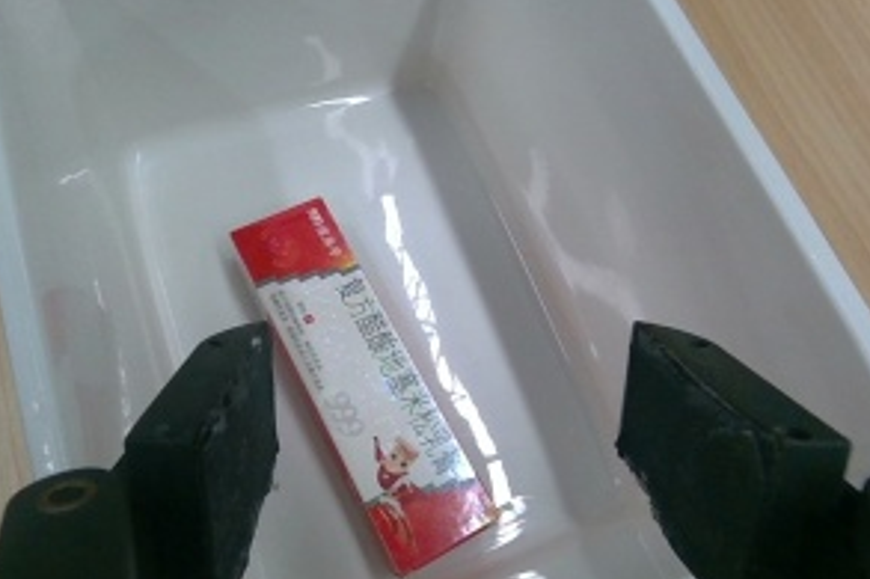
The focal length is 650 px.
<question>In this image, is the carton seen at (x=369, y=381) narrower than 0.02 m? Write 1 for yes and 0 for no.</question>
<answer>0</answer>
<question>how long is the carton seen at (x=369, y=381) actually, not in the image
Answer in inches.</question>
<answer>About 5.6 in.</answer>
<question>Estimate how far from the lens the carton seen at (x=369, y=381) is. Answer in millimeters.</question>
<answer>About 235 mm.</answer>
